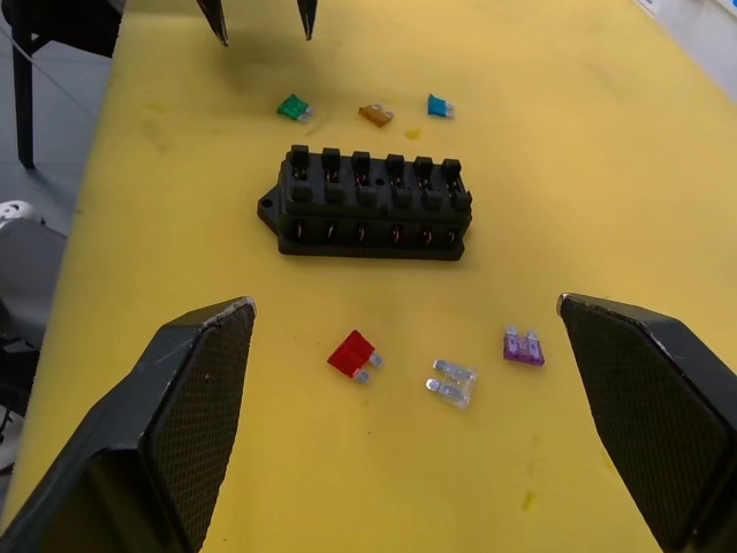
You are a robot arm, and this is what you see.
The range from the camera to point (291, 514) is 15.4 centimeters.
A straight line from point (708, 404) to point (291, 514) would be 13.5 centimeters long.
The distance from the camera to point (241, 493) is 15.5 centimeters.
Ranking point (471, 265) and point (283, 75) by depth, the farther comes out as point (283, 75).
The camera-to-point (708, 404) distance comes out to 6.0 centimeters.
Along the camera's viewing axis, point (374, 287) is 21.7 centimeters out.
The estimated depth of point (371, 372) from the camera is 19.0 centimeters.
